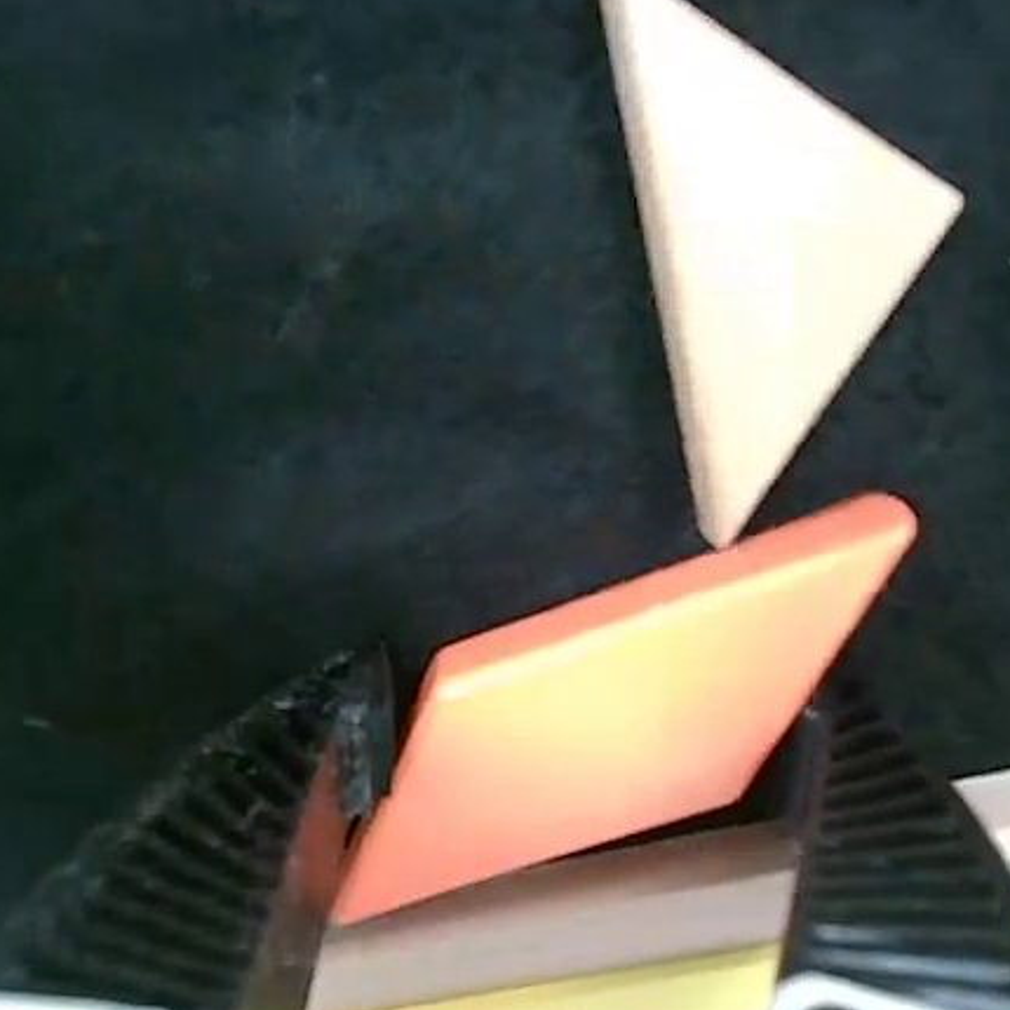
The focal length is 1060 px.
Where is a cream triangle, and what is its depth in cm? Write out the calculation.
Position in the image: (757, 252)
Endpoints: (652, 270), (958, 212)
Size in the image = sqrt((958 - 652)^2 + (270 - 212)^2) = 311 px
True size ≈ 2.7 cm
Depth = focal length * true size / size in the image = 1060 * 2.7 / 311 = 9.2 cm
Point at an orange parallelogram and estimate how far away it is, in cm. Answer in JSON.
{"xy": [640, 698], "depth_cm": 11.4}
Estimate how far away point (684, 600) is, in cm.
10.8
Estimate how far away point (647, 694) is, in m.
0.114
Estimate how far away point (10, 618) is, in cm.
11.0
